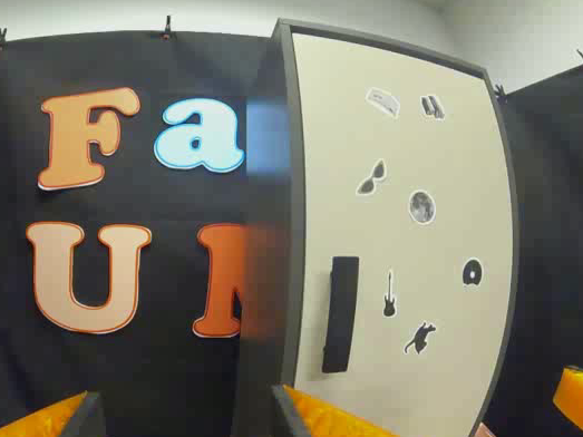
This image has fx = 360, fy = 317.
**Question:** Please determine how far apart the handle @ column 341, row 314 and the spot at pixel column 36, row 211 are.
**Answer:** ~811 mm

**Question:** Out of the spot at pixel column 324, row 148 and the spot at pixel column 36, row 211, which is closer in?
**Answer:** That would be the spot at pixel column 324, row 148.

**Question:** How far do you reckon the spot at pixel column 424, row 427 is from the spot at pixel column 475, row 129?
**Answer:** I'd say 504 mm.

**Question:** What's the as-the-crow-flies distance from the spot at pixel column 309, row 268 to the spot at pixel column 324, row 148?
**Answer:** Looks like 159 mm.

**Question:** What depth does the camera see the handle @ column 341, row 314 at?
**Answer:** I'd estimate 375 mm.

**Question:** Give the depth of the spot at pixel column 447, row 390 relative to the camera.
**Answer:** Close to 441 mm.

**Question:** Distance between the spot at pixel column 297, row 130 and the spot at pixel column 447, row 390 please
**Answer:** 465 mm

